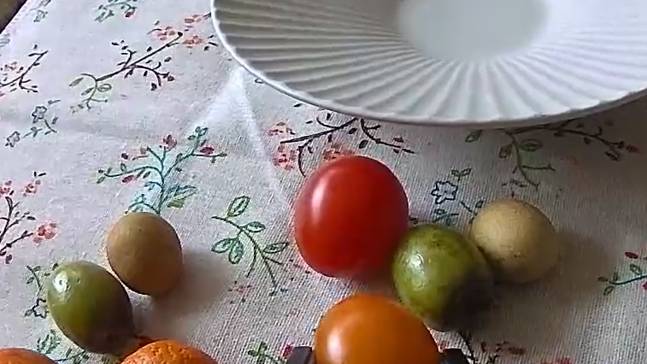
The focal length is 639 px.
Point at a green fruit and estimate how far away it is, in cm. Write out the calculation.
Pixel: (439, 274)
Opposite edges: (400, 243), (482, 308)
Size in pixels = sqrt((482 - 400)**2 + (308 - 243)**2) = 105 px
Actual size ~ 3.0 cm
Distance = focal length * actual size / size in pixels = 639 * 3.0 / 105 = 18.3 cm
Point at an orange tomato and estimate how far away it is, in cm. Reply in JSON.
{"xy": [378, 362], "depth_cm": 13.5}
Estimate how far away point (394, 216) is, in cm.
18.8
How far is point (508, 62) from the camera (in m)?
0.24
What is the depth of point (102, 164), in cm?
25.0
